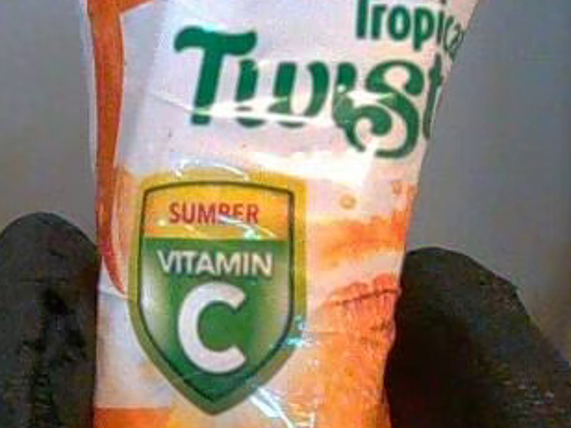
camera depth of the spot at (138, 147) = 7.2 centimetres
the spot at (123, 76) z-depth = 7.3 centimetres
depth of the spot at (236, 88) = 6.9 centimetres
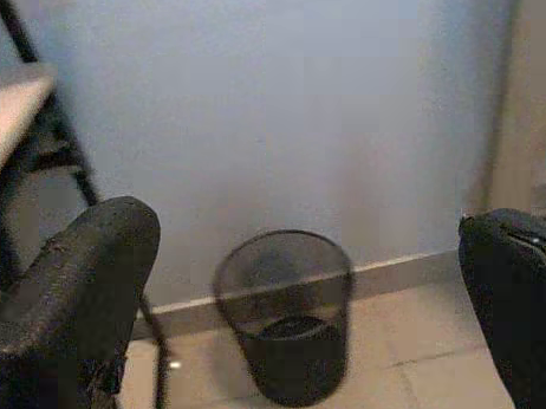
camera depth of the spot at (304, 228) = 95.0 centimetres
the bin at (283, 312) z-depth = 103.3 centimetres
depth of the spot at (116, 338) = 7.8 centimetres
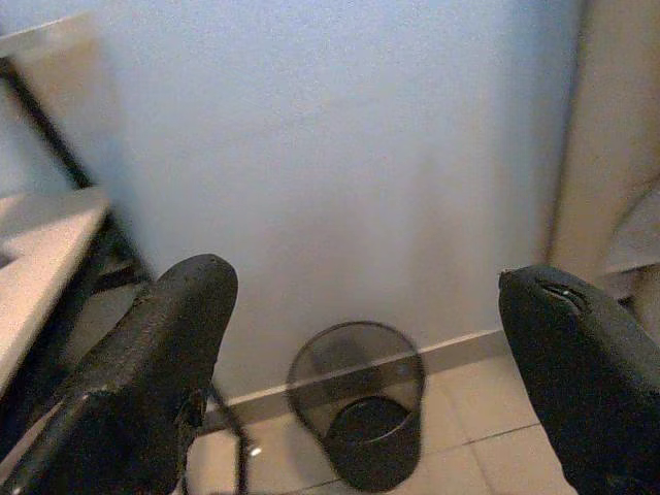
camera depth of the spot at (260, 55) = 54.0 centimetres
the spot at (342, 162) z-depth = 64.5 centimetres
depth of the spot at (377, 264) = 77.7 centimetres
